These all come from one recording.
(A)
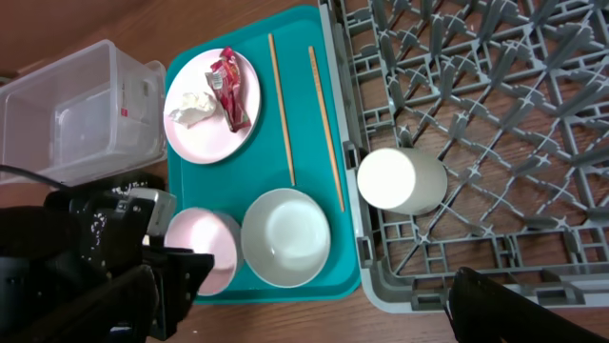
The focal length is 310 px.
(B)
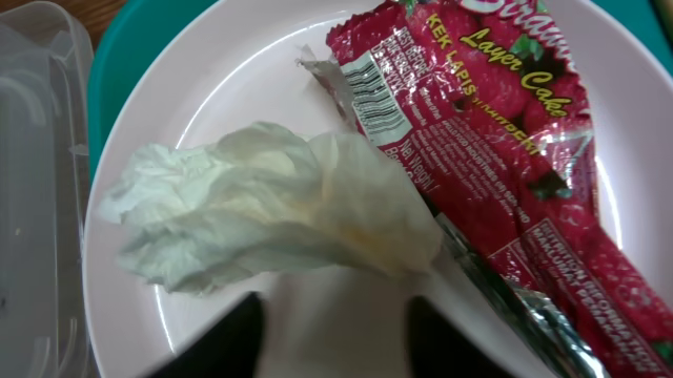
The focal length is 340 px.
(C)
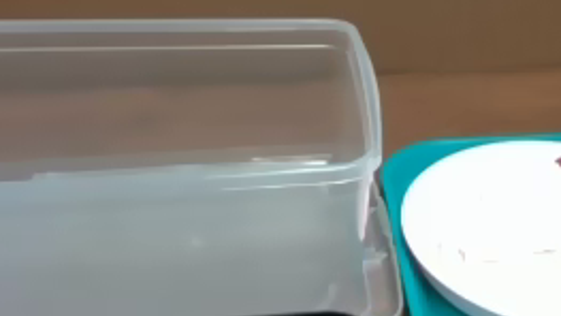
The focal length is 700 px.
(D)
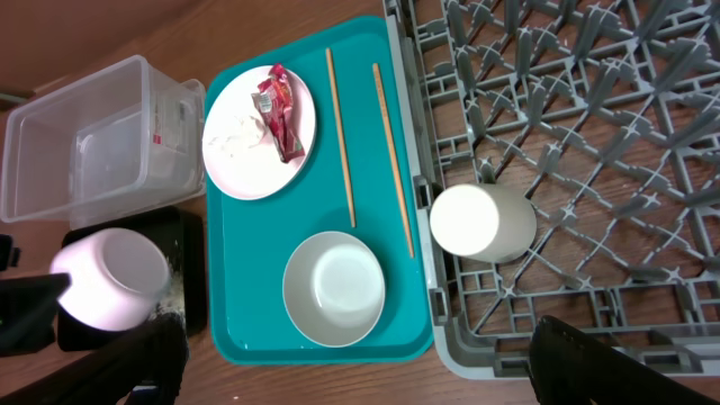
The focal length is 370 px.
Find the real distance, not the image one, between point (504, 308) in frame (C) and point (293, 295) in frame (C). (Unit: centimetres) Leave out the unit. 10.8
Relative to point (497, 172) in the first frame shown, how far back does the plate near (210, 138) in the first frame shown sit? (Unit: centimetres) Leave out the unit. 15.6
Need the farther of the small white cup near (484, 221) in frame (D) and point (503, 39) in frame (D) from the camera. point (503, 39) in frame (D)
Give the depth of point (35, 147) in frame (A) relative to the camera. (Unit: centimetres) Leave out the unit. 61.6
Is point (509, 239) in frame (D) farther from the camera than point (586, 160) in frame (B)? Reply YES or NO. YES
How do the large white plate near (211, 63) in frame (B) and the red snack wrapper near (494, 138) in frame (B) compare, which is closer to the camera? red snack wrapper
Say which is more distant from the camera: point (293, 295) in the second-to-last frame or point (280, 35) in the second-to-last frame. point (280, 35) in the second-to-last frame
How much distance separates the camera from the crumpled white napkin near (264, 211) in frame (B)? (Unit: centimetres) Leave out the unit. 10.4
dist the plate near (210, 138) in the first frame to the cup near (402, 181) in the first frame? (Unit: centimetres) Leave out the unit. 32.6
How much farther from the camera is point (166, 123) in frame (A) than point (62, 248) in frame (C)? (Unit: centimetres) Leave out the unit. 21.3
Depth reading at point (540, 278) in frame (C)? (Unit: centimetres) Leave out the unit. 35.5
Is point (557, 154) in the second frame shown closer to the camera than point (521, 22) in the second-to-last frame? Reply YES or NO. YES
